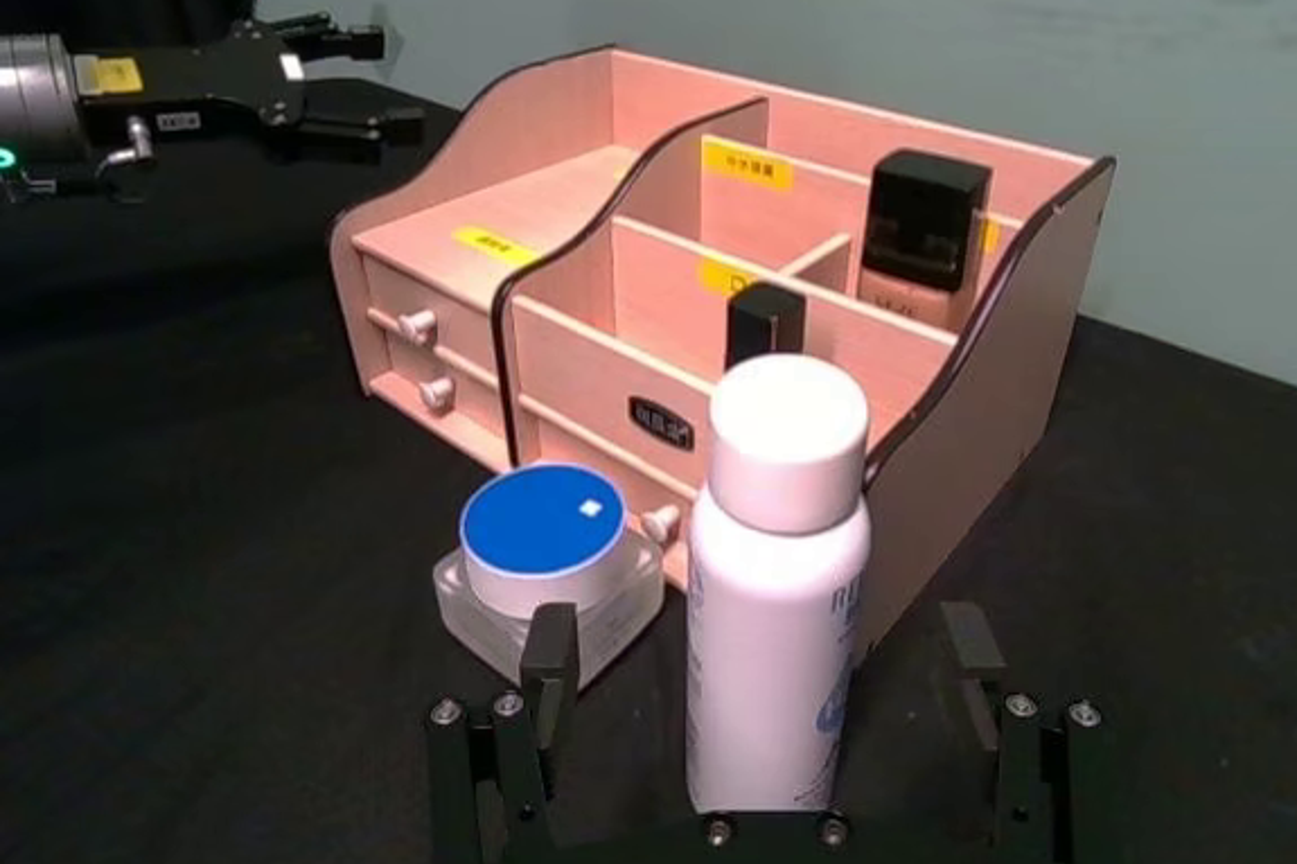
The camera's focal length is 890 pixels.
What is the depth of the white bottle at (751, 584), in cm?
21.1
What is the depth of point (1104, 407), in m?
0.442
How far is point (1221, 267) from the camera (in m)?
0.477
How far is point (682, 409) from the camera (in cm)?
30.2
